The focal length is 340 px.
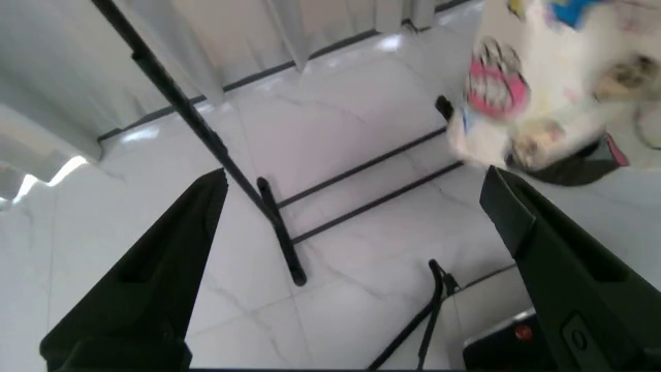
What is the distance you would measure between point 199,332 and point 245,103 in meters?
0.878

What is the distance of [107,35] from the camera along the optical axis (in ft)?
3.616

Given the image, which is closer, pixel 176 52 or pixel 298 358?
pixel 298 358

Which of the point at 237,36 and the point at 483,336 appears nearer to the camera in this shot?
the point at 483,336

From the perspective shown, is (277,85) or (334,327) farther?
(277,85)

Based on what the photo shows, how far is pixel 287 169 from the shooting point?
4.014ft

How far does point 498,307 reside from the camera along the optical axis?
68.7cm

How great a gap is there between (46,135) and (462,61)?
62.58 inches

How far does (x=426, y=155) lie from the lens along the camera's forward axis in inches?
45.86

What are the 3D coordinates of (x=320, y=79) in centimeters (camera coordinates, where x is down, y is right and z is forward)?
(-44.4, -2.8, 139.9)

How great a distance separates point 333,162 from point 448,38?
744mm

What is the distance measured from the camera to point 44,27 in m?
1.025

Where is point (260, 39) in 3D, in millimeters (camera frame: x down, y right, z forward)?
(-578, -265, 1325)

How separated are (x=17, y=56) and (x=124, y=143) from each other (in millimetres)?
438

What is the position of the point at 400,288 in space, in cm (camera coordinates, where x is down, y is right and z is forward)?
(30.4, 21.4, 98.1)

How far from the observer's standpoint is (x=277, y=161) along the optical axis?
124.6 centimetres

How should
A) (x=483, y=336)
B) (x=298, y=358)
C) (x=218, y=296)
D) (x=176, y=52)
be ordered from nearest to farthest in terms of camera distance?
1. (x=483, y=336)
2. (x=298, y=358)
3. (x=218, y=296)
4. (x=176, y=52)

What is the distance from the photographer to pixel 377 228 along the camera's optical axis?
1075 mm

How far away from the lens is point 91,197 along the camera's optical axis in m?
1.299

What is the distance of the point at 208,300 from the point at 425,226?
2.374ft

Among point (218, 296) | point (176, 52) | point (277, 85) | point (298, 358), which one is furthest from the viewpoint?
point (277, 85)

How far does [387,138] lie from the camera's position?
1.216 metres

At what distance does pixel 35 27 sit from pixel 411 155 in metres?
1.256
